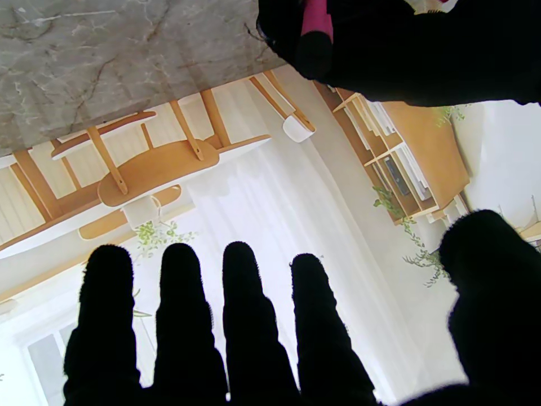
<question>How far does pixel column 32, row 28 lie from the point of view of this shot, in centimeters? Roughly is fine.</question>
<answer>The depth is 22 centimeters.</answer>
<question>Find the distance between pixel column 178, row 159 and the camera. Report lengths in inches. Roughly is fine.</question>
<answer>Close to 18 inches.</answer>
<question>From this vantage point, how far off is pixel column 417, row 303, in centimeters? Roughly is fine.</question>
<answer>49 centimeters from the camera.</answer>
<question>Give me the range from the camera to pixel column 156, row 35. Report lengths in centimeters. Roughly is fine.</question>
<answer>Somewhere near 30 centimeters.</answer>
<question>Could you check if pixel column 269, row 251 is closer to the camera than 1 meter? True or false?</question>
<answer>True.</answer>
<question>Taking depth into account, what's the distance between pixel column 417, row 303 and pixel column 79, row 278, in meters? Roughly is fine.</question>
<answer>Roughly 0.50 meters in a straight line.</answer>
